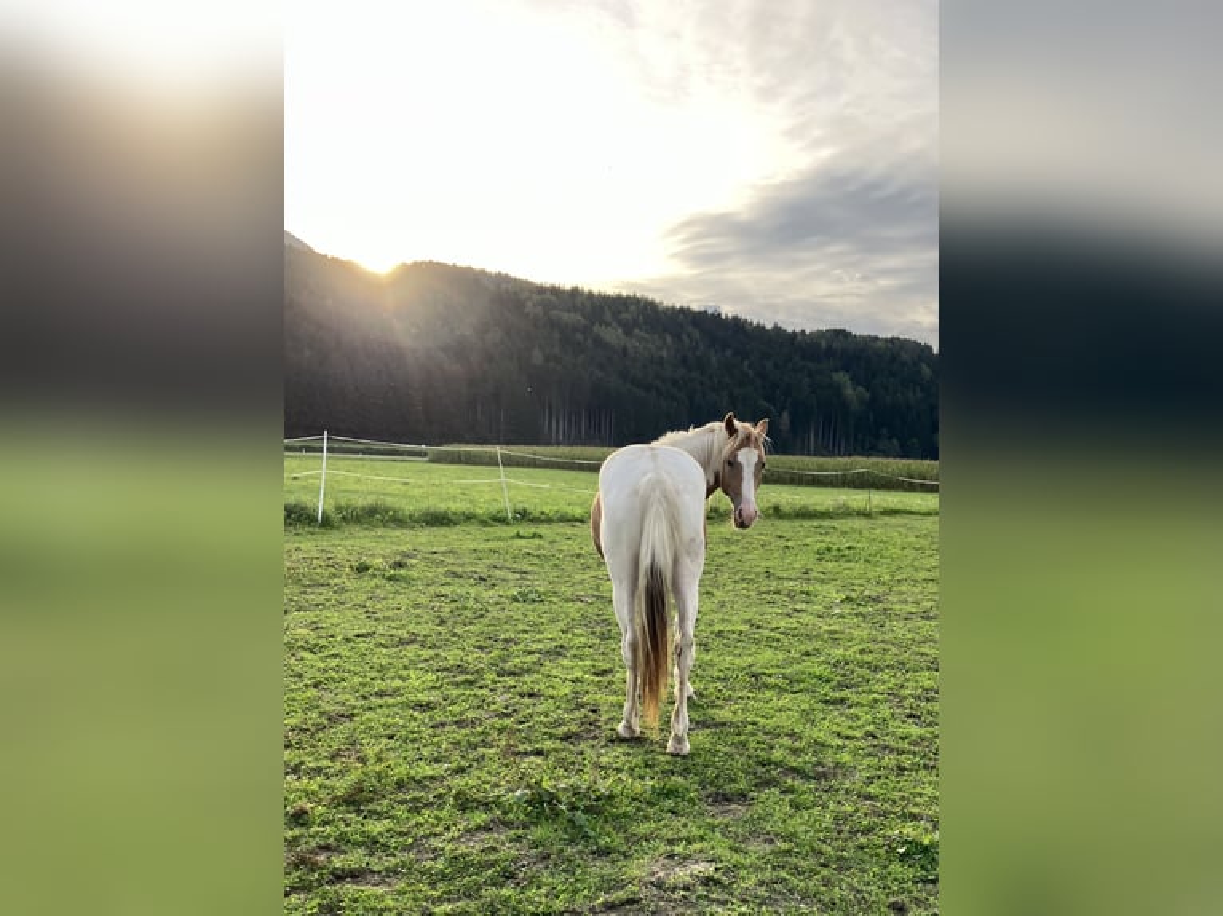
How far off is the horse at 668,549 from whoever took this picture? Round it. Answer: From where the picture was taken, the horse at 668,549 is about 12 ft away.
